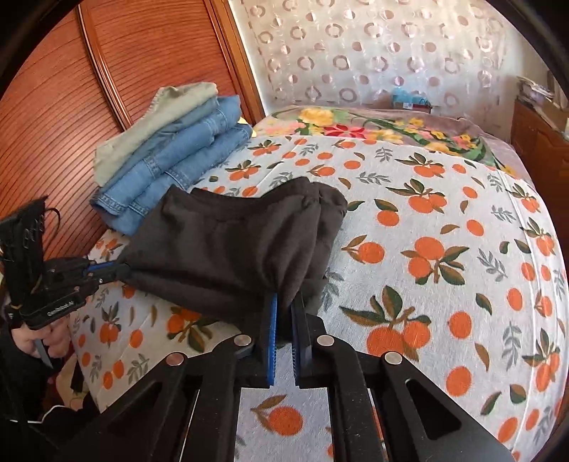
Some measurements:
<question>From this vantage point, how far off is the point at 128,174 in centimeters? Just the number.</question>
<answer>23.3</answer>
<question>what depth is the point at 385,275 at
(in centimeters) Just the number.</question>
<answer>15.3</answer>
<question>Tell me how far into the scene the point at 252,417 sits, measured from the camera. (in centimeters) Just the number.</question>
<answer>10.9</answer>
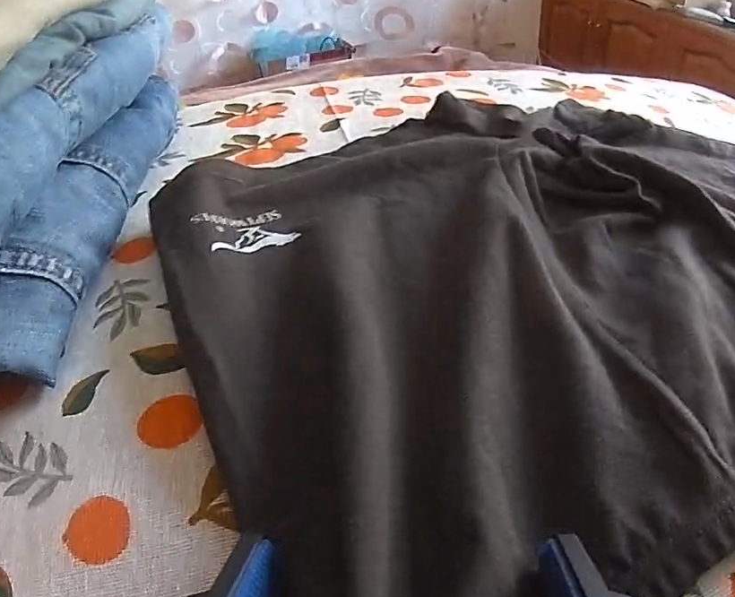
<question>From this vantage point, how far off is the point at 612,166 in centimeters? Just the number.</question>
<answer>23.4</answer>
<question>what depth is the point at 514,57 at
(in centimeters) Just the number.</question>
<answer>209.2</answer>
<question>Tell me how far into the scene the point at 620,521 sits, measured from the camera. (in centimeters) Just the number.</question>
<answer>11.0</answer>
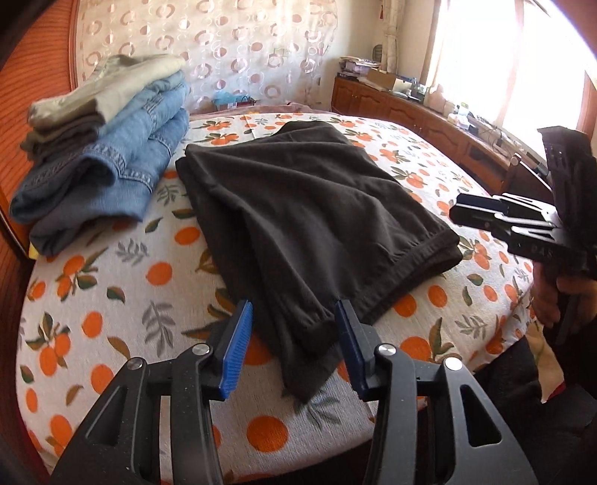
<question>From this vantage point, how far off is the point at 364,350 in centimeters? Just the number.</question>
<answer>7.4</answer>
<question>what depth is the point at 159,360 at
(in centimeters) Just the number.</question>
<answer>10.5</answer>
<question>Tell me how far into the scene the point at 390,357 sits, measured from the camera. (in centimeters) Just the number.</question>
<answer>6.9</answer>
